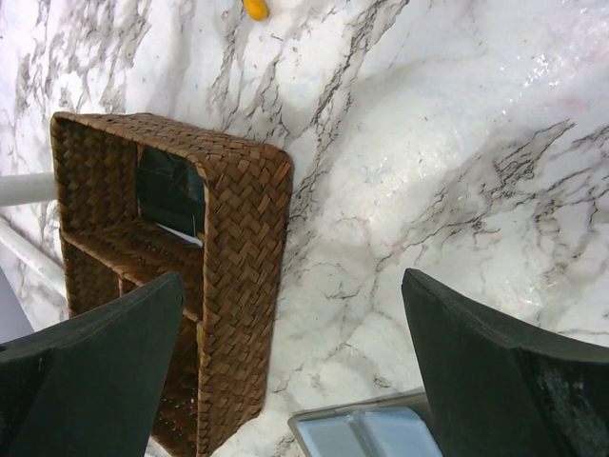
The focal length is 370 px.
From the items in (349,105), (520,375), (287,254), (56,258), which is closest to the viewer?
(520,375)

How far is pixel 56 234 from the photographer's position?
1.721 feet

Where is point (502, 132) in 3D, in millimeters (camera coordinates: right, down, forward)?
(103, -51, 194)

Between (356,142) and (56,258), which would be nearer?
(356,142)

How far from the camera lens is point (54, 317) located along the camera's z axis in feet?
1.987

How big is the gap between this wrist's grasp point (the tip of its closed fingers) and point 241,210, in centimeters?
10.2

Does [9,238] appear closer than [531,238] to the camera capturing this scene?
No

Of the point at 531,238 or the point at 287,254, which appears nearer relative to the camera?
the point at 531,238

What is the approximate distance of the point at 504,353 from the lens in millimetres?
73

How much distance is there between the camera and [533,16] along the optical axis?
17.6cm

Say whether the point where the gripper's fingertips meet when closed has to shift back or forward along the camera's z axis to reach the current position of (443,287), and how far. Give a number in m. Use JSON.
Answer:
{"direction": "back", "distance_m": 0.028}

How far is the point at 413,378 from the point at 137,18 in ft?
1.229

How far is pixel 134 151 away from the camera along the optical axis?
364mm

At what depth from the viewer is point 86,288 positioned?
36.7cm

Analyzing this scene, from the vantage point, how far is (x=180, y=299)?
0.473 feet

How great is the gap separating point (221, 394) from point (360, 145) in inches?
8.42

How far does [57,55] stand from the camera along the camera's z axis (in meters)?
0.415

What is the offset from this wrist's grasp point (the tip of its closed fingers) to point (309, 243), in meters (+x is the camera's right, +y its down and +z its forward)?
(0.008, -0.010, 0.132)

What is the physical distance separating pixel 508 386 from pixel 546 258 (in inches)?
6.06

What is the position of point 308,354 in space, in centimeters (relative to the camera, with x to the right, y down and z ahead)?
(0.1, 10.3, 30.9)

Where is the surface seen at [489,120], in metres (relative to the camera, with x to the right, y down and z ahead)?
(0.097, -0.058, 0.196)

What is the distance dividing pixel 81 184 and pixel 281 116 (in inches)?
7.79

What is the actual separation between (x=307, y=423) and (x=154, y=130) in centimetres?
26.4

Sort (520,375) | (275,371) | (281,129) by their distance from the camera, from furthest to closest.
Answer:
(275,371) > (281,129) > (520,375)

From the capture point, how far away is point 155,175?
0.353 meters

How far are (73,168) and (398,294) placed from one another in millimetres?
290

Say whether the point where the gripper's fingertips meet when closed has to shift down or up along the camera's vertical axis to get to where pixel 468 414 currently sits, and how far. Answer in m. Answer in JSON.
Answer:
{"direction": "down", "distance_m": 0.025}
